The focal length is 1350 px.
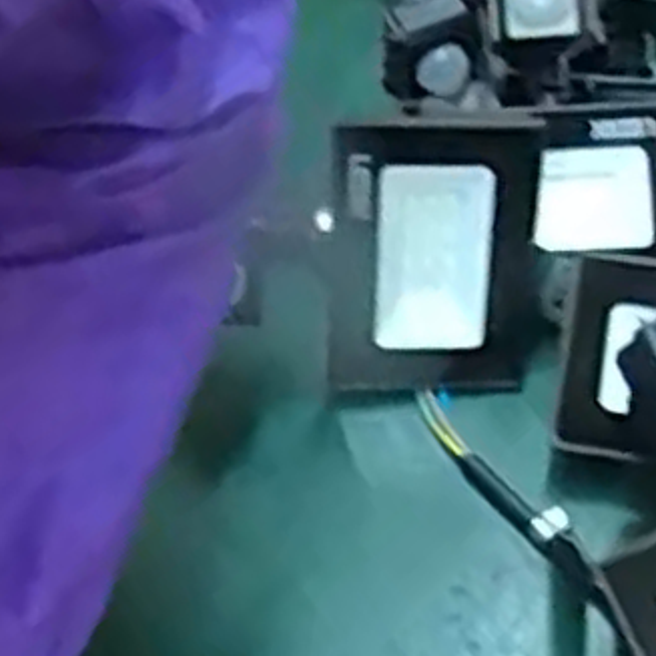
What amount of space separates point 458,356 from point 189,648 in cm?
14.4

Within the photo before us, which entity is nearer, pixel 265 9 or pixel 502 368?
pixel 265 9

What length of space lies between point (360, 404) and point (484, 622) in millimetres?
103

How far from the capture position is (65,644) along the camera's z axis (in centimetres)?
34.2

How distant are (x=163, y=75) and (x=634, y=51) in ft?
1.121

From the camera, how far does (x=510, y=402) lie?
529 mm

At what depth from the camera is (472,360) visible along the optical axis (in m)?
0.511

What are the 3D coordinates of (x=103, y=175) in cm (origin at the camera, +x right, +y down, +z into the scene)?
(-5.0, -3.4, 30.7)

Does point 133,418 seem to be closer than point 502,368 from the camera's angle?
Yes

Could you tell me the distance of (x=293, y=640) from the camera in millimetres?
454

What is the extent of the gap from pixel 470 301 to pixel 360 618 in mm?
120

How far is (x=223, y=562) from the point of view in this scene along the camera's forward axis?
1.558 feet

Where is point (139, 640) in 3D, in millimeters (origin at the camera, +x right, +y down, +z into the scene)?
(-62, 104, 461)

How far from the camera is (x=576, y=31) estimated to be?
1.689 feet

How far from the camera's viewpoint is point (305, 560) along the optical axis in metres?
0.473

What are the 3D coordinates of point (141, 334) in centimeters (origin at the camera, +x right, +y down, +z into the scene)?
(-4.5, 0.1, 33.2)

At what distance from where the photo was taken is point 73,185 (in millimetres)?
308

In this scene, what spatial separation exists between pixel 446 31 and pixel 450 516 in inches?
8.19

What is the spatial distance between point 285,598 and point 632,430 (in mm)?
132

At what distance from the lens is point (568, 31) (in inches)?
20.20
